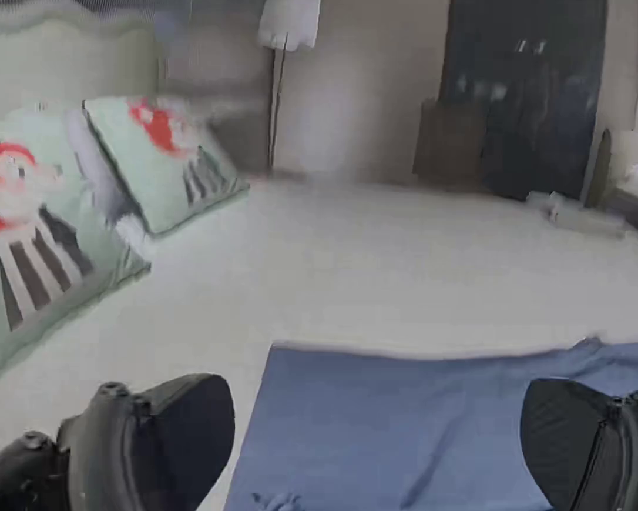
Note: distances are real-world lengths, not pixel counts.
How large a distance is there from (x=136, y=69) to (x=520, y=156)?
273.5cm

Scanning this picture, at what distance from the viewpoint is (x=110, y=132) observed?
71.1 centimetres

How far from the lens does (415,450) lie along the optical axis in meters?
0.291

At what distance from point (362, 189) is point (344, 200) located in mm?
163

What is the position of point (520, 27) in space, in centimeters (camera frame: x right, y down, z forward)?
(153.1, -182.7, 189.2)

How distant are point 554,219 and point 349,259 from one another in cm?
70.3

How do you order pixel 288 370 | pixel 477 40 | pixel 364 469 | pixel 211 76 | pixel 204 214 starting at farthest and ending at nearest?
pixel 477 40, pixel 211 76, pixel 204 214, pixel 288 370, pixel 364 469

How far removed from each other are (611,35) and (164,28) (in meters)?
3.330

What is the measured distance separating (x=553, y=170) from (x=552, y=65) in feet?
3.027

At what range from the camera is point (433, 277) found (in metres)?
0.609

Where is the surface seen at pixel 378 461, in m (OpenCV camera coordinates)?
(0.049, 0.202, 0.285)

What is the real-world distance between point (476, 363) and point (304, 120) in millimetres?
2529

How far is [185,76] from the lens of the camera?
1.489 metres

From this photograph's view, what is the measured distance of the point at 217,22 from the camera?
5.233 feet

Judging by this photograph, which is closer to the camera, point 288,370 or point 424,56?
point 288,370

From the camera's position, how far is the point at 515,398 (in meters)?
0.331

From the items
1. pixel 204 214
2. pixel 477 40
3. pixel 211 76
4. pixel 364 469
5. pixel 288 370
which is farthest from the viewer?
pixel 477 40

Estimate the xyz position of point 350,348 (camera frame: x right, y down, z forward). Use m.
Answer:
(0.040, 0.126, 0.440)

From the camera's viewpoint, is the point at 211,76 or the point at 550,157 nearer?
the point at 211,76

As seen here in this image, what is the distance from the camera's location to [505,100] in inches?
86.19

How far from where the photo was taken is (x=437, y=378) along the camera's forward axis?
1.245 feet

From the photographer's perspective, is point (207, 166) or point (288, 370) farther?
point (207, 166)

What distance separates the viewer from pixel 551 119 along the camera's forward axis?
7.038ft
